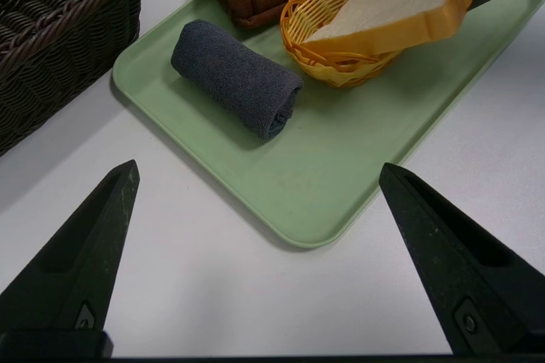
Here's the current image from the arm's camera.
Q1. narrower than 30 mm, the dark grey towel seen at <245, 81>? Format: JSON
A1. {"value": false}

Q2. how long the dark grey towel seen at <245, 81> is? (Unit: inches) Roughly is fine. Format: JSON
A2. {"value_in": 5}

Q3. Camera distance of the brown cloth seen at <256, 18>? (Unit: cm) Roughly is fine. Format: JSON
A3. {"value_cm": 31}

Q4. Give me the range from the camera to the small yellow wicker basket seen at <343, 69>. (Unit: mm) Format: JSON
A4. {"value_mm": 254}

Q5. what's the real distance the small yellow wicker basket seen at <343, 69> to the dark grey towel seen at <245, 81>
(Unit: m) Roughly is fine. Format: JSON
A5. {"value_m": 0.08}

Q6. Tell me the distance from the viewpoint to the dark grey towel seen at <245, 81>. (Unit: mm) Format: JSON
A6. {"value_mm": 258}

